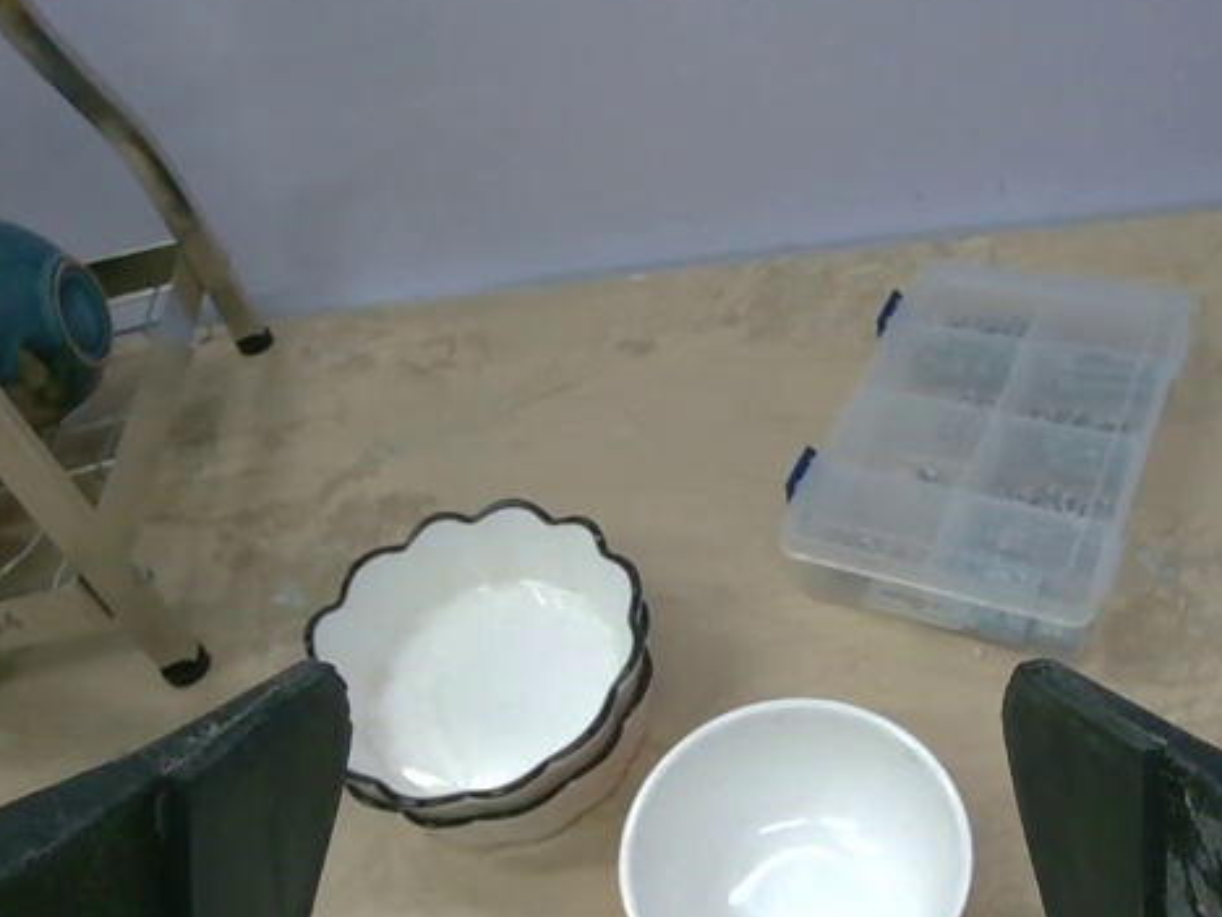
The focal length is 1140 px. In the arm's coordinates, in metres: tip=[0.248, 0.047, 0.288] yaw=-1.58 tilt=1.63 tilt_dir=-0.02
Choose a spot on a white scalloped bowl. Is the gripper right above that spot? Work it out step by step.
White scalloped bowl: at (476, 636)
Going straight down, the gripper lands: below the picture
Gap right in the picture ≈ -0.141 m
Gap up in the picture ≈ 0.218 m
Picture right, in the arm's axes = (cos(yaw), sin(yaw)) = (cos(-1.58), sin(-1.58)) = (-0.009, -1.000)
Picture up, in the arm's axes = (-sin(yaw), cos(yaw)) = (1.000, -0.009)
Move = gap right × picture right + gap up × picture up = -0.141 × (-0.009, -1.000) + 0.218 × (1.000, -0.009) = (0.219, 0.139) m
Target = tip + move = (0.248, 0.047) + (0.219, 0.139) = (0.467, 0.186) m
Distance to move = √(0.219² + 0.139²) = 0.259 m
Lined up (within 0.02 m)? 0.259 ≥ 0.02, so no
